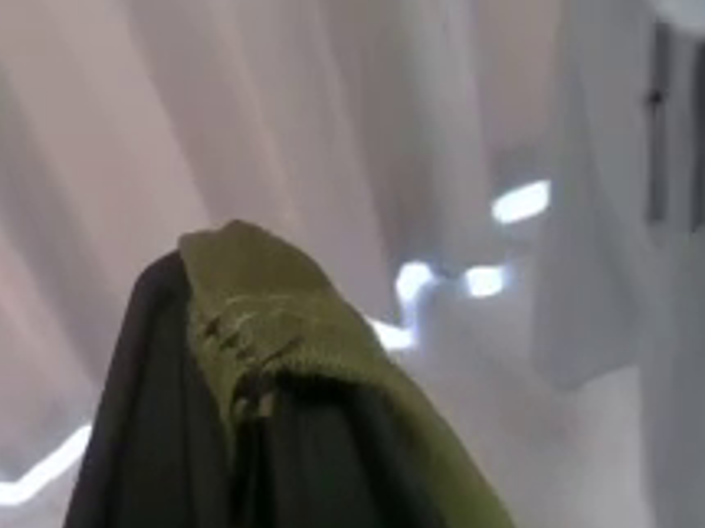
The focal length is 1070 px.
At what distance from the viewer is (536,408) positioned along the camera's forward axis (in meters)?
1.483

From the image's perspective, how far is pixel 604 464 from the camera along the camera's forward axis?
4.631ft

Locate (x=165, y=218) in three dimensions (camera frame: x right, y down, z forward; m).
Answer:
(-0.244, -0.059, 1.369)

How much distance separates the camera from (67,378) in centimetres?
144.8

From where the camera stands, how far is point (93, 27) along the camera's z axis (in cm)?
115.1

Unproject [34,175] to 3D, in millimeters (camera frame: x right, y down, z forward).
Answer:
(-377, -105, 1226)

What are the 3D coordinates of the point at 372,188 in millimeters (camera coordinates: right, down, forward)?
(19, -103, 1529)

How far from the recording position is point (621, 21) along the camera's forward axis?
1.958 feet

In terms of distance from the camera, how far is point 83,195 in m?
1.287

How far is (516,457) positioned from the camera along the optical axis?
1438 mm

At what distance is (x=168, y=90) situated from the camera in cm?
125.2

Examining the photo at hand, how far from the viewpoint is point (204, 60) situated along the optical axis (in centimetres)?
125.8
